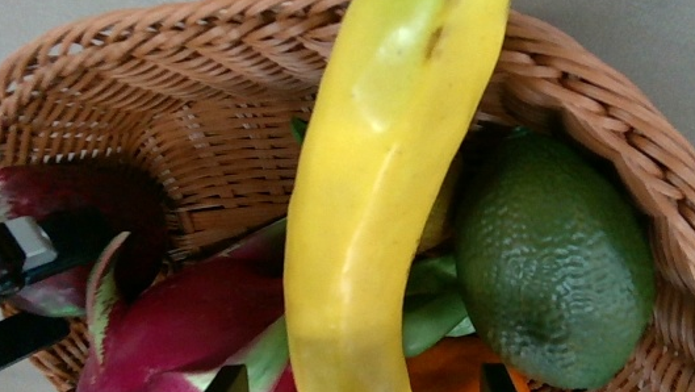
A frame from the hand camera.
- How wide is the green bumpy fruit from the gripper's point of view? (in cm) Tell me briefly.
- Looks like 7 centimeters.
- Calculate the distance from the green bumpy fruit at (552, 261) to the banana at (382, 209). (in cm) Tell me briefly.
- I'd say 5 centimeters.
